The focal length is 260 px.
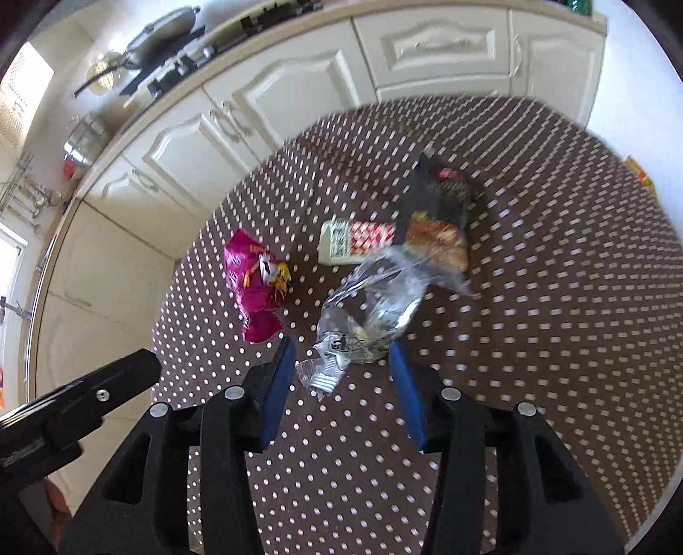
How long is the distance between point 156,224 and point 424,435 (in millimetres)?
1296

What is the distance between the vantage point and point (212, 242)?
0.248 meters

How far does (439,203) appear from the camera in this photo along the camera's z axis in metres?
0.166

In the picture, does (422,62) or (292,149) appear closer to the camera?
(292,149)

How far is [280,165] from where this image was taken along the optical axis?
0.258 meters

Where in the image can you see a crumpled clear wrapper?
[366, 316]

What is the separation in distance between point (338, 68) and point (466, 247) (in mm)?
612

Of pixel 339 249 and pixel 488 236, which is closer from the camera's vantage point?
pixel 488 236

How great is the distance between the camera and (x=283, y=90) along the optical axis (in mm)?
550

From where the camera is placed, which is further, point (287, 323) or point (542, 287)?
point (287, 323)

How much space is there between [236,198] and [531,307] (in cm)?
28.9

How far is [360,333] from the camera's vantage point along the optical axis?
119 mm

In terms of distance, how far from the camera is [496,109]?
200mm

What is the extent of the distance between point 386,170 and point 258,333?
0.166 meters

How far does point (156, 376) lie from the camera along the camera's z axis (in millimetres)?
99

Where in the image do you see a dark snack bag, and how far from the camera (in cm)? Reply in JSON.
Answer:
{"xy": [440, 214], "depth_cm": 16.2}

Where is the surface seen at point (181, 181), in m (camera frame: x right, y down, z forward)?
(-0.585, -0.350, 0.784)

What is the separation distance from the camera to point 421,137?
208 millimetres

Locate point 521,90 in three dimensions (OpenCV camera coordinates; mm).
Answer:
(539, -563, 497)
